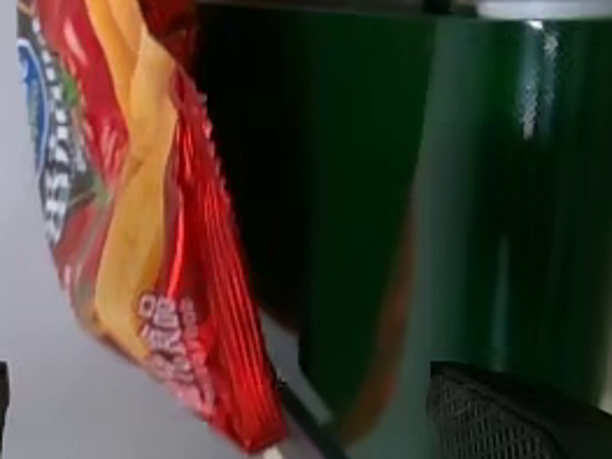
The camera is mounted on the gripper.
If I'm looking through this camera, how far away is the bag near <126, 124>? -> 6.9 in
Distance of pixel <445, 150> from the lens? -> 4.4 in
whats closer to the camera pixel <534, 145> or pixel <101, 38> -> Pixel <534, 145>
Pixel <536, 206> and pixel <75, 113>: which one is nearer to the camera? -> Pixel <536, 206>
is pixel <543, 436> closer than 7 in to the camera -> Yes
